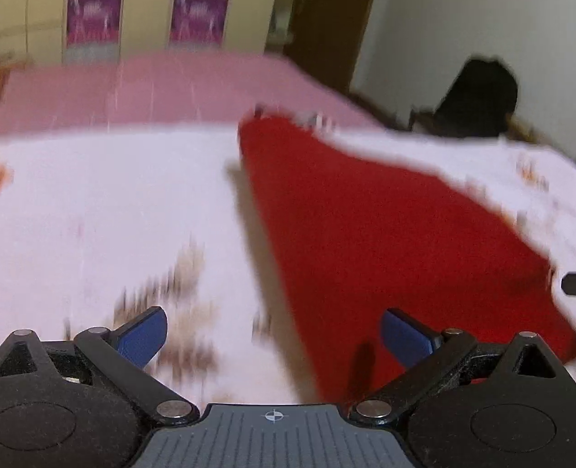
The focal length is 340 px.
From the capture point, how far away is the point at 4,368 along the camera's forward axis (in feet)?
0.20

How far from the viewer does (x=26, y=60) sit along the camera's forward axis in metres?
1.60

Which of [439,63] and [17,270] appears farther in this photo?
[439,63]

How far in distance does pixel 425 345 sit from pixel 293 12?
317.0 centimetres

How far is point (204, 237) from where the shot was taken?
26.6 centimetres

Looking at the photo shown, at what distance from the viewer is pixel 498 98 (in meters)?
1.86

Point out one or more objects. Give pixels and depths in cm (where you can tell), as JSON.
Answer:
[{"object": "red cloth", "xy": [369, 233]}, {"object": "white floral bed sheet", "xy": [69, 210], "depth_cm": 25.0}, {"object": "dark chair", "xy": [479, 96], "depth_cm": 197.0}, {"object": "striped garment", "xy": [310, 118]}, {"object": "pink bed", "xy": [165, 87], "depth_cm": 111.5}]

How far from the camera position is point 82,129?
0.89 meters

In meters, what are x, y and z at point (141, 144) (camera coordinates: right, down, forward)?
(-0.165, -0.102, 0.351)

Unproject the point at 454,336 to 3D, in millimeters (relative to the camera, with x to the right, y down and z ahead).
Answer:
(52, 32, 94)

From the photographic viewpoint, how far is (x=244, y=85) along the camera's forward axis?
4.137 ft

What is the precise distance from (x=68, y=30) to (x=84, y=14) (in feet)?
0.53

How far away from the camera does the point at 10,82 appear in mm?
1189

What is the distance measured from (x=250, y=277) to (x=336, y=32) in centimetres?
329.7

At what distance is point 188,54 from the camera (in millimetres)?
1596

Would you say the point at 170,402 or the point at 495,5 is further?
the point at 495,5

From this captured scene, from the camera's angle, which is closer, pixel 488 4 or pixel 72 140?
pixel 72 140

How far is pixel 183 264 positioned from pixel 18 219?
160 millimetres
